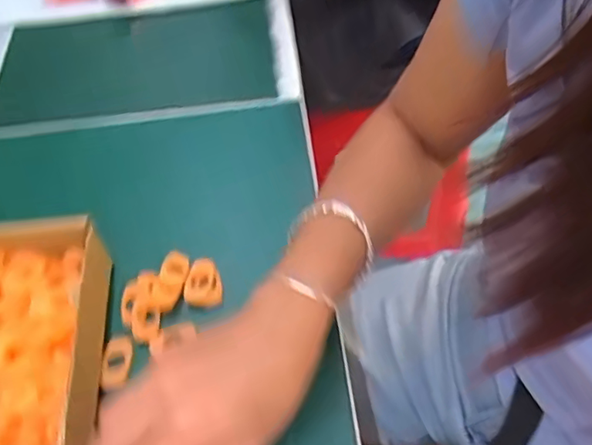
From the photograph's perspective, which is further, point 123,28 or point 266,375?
point 123,28

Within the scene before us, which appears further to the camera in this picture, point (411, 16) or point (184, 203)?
point (411, 16)

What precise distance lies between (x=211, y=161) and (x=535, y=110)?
361 millimetres

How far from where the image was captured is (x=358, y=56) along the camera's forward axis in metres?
0.73

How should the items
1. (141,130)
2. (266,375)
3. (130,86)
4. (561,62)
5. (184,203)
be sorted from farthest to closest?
(130,86), (184,203), (141,130), (266,375), (561,62)

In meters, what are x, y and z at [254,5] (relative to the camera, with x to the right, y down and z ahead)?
(-0.048, -0.250, 0.651)

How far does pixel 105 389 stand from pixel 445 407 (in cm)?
28.3

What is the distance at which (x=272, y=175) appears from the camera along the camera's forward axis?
0.58 m

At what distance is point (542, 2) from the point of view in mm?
242

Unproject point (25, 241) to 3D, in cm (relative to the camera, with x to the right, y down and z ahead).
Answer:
(-18.3, 1.3, 38.7)

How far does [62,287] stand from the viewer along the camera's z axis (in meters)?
0.38

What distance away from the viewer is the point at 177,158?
0.56m

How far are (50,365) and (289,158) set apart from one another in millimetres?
311

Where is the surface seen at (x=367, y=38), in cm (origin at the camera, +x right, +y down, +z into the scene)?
(9.2, -23.8, 72.1)

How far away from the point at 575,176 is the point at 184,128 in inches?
14.86

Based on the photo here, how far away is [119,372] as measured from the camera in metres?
0.38

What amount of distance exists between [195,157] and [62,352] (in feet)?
0.85

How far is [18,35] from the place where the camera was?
59.4cm

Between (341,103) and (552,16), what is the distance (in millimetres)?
528

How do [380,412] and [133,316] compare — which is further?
[380,412]

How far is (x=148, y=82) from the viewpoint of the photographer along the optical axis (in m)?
0.70

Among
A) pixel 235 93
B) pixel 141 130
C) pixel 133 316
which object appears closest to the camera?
pixel 133 316

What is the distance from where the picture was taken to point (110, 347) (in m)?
0.38
